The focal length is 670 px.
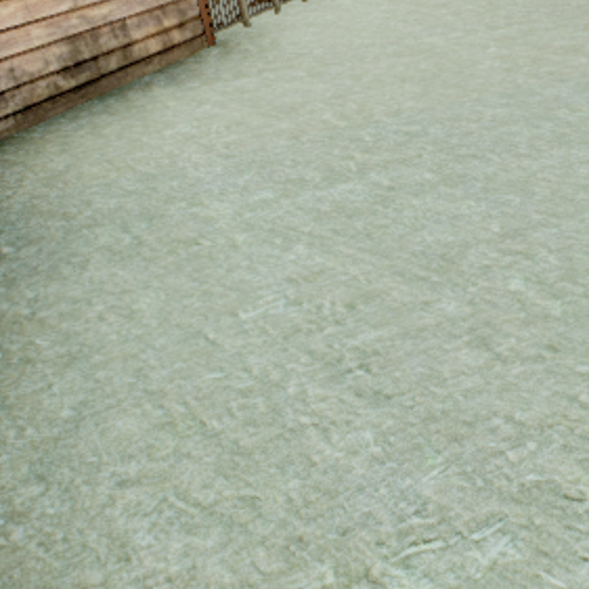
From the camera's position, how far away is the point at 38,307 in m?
4.69

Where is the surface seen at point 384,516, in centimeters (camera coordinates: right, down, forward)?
(39, 91, 276)

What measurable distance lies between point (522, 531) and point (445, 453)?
1.69ft

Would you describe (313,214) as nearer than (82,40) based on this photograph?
Yes

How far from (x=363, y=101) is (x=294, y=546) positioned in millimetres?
5533

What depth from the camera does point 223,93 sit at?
8.21 meters

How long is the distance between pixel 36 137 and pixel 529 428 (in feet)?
21.2

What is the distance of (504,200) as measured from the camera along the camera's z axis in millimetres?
4856

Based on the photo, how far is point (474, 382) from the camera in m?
3.30

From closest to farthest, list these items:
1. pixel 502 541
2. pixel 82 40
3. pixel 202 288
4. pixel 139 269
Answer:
pixel 502 541
pixel 202 288
pixel 139 269
pixel 82 40

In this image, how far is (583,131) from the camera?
18.7 ft

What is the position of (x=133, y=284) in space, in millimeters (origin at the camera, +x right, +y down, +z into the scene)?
(-1018, -77, 4729)

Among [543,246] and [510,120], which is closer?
[543,246]

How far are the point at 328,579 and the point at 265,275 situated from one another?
91.0 inches

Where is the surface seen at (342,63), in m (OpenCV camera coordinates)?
(0.67, -2.99, 8.64)

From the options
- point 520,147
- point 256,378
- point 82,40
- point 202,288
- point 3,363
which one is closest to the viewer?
point 256,378

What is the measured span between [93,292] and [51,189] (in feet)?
6.71

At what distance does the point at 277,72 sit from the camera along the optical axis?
8.69m

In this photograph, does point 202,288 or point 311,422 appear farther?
point 202,288

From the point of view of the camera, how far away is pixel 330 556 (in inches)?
105

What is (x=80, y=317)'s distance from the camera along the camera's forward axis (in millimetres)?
4489

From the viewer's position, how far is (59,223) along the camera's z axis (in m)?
5.75

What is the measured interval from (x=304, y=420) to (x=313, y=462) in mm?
280
